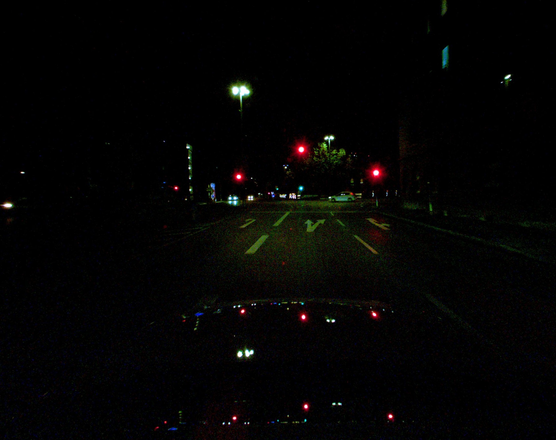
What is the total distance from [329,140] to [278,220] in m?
42.1

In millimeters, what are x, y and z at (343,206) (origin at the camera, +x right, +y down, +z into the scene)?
(7087, -1434, 29297)

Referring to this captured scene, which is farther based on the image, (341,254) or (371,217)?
(371,217)

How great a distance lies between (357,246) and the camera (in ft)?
25.7

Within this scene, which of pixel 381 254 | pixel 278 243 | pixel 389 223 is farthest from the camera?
pixel 389 223

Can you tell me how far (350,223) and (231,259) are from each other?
8.39 m

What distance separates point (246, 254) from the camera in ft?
23.7

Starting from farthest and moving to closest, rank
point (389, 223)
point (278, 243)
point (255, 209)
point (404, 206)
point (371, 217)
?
point (255, 209), point (404, 206), point (371, 217), point (389, 223), point (278, 243)

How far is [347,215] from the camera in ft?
59.5

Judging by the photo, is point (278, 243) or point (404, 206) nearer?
point (278, 243)

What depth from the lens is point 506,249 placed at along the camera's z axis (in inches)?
266

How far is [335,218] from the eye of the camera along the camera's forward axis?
16.4 meters

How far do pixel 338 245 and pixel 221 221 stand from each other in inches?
331

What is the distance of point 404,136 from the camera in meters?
19.6

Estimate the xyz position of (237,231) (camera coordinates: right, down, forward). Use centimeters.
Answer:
(-166, 46, 1157)

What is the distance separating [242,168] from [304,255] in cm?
2421

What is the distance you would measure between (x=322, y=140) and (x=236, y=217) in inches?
1699

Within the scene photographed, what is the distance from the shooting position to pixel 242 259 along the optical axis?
6821 mm

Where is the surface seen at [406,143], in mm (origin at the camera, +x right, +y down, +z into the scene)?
(9519, -5515, 19331)

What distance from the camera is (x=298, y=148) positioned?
27.8 m

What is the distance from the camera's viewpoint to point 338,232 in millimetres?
10596

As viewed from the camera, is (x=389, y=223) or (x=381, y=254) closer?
(x=381, y=254)

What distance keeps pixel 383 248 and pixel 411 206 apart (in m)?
13.6
